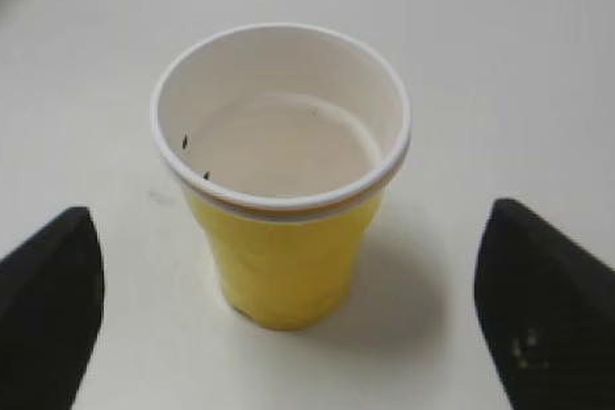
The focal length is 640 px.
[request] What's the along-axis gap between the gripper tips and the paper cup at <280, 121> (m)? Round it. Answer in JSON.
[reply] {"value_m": 0.09}
